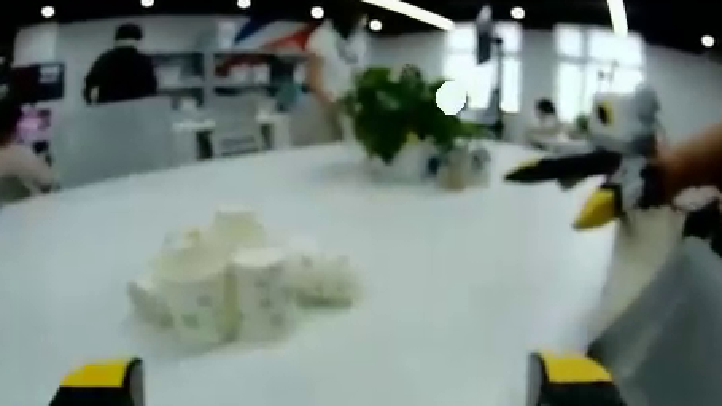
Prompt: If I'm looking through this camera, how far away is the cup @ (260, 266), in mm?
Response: about 283mm

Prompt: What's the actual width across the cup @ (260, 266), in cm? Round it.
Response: about 5cm

